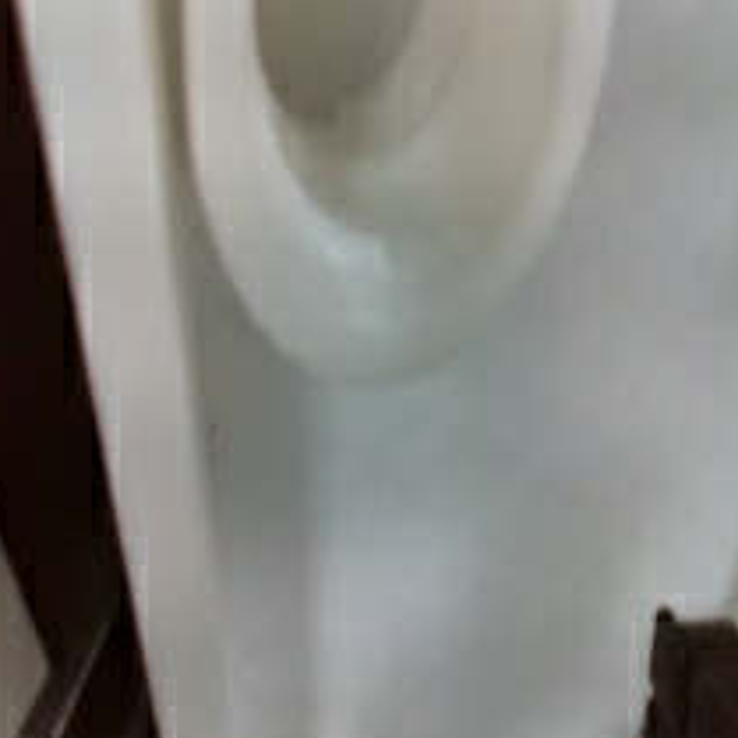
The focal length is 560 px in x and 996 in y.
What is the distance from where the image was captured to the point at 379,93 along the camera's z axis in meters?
0.073

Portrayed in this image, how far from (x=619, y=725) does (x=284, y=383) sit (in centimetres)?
12.8

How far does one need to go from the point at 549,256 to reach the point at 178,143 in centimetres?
5.9

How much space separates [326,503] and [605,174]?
56mm

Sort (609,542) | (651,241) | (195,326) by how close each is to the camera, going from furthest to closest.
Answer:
(609,542) → (651,241) → (195,326)

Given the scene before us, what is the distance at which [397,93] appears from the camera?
0.074 meters

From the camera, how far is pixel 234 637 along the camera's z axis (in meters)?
0.101

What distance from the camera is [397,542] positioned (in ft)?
0.350

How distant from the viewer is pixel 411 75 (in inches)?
2.90

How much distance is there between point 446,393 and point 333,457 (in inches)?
0.81

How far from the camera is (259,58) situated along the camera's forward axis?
0.067m

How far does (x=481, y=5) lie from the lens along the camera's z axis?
7.2 centimetres

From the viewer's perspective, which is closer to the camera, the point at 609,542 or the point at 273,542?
the point at 273,542

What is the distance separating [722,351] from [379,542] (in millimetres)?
75

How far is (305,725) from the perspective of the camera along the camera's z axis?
0.116 metres

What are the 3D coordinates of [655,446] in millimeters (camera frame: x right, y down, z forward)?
(62, 10, 121)

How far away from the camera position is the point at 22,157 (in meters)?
0.065

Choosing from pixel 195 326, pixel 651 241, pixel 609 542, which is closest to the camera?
pixel 195 326

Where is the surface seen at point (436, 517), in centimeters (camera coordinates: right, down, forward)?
(1.3, 1.6, 10.8)

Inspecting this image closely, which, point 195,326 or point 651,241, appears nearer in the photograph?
point 195,326

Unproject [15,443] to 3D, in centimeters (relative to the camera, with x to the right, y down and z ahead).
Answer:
(-4.8, 0.6, 7.7)

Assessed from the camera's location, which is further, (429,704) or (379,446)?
(429,704)

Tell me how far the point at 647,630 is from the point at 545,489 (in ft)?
0.185
